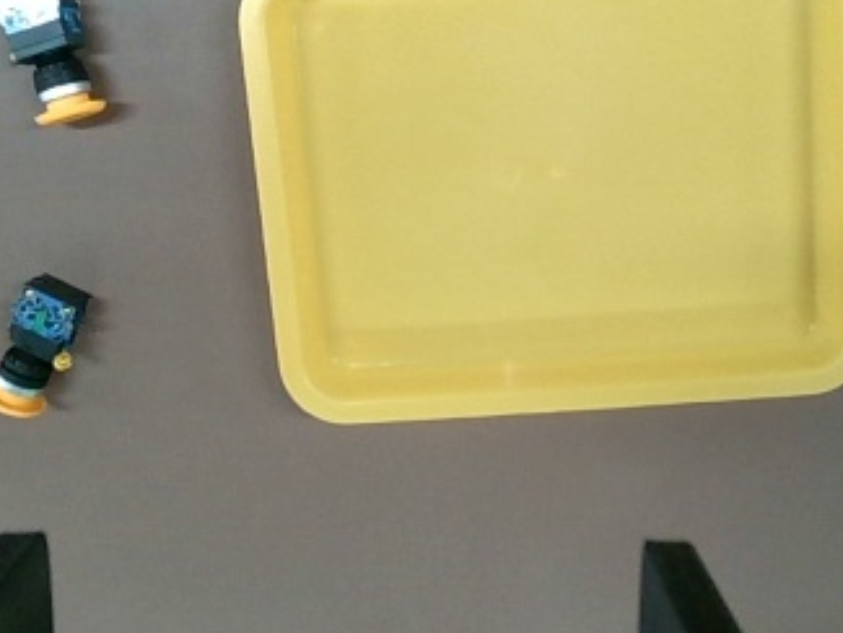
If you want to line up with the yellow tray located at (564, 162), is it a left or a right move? right
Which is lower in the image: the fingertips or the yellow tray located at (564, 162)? the fingertips
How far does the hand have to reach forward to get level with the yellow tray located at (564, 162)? 41.0 cm
